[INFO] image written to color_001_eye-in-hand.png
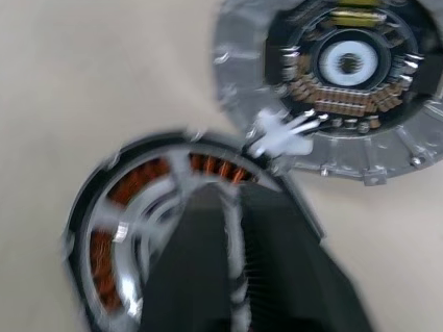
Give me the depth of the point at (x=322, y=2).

5.4 inches.

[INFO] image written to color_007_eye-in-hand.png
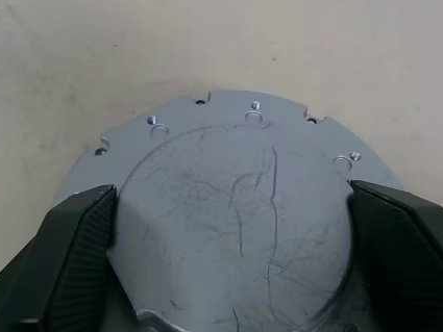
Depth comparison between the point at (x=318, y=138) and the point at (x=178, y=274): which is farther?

The point at (x=318, y=138).

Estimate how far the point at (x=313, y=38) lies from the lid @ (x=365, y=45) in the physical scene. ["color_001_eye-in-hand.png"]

0.7 inches.

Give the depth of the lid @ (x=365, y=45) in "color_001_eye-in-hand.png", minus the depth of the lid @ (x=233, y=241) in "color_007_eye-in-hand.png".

2.1 inches.

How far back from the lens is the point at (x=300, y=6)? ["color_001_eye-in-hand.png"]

5.5 inches.

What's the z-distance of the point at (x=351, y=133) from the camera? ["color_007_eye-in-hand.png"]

4.5 inches.

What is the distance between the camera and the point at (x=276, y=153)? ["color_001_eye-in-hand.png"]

6.6 inches.

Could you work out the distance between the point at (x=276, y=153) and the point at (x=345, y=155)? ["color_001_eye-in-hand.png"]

1.0 inches.

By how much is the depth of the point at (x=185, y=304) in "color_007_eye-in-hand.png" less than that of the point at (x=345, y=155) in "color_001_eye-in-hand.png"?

3.2 inches.

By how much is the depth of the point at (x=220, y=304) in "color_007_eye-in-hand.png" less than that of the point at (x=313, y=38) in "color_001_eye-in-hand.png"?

2.5 inches.

